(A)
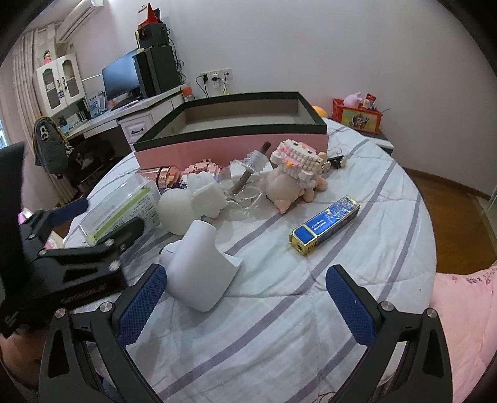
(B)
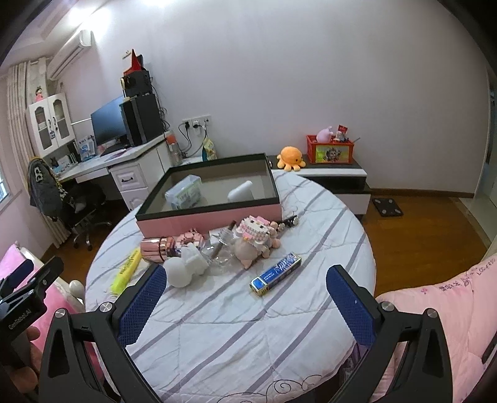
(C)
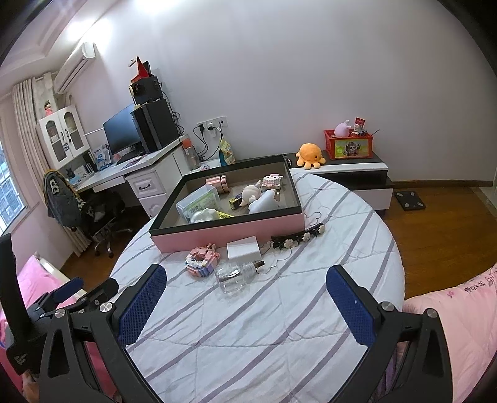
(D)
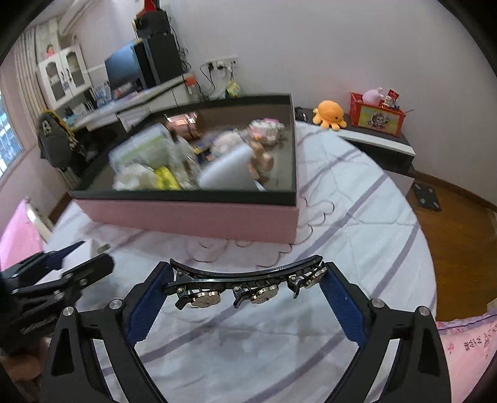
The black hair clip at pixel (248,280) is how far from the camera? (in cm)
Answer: 9.6 cm
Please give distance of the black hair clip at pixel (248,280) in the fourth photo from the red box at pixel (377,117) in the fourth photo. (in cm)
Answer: 116.4 cm
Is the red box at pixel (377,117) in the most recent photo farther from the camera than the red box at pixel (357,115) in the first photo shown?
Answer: no
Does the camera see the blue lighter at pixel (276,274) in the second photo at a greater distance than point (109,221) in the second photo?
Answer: no
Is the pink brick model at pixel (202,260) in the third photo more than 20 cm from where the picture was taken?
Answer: yes
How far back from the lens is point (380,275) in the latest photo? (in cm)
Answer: 12.2 cm
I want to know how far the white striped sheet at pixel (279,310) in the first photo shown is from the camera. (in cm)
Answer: 12.4 cm
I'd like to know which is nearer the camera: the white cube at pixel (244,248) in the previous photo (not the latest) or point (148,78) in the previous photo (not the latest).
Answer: the white cube at pixel (244,248) in the previous photo (not the latest)
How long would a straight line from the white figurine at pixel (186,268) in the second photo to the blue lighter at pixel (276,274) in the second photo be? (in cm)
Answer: 12.5 cm
